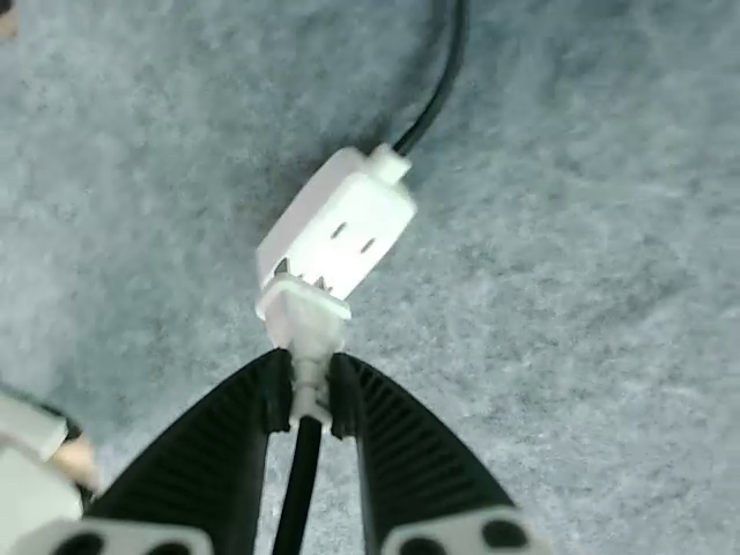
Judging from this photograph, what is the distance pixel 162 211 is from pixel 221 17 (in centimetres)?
6.8

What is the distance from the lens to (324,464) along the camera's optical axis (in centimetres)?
24.4

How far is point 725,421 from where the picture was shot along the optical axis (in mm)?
242

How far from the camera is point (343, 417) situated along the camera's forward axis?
116mm

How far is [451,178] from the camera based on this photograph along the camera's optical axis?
0.19 meters

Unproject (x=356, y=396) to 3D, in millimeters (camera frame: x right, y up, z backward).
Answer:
(-1, -27, -113)

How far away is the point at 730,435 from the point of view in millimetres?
245

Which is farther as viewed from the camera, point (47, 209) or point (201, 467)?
point (47, 209)

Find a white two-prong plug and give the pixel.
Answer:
(304, 316)

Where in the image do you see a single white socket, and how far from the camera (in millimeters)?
(340,226), 158 millimeters

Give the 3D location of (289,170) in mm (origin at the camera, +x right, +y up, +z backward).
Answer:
(-25, 36, -184)

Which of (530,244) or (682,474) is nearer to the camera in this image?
(530,244)

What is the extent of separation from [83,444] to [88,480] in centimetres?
2.4

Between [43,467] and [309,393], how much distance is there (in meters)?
0.18

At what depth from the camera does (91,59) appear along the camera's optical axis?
16.6 centimetres

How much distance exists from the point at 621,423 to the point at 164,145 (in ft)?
0.73

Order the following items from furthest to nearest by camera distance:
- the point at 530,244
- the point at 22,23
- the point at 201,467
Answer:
the point at 530,244 > the point at 22,23 > the point at 201,467

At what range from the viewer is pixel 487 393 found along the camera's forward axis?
22.5cm

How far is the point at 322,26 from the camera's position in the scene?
0.545ft
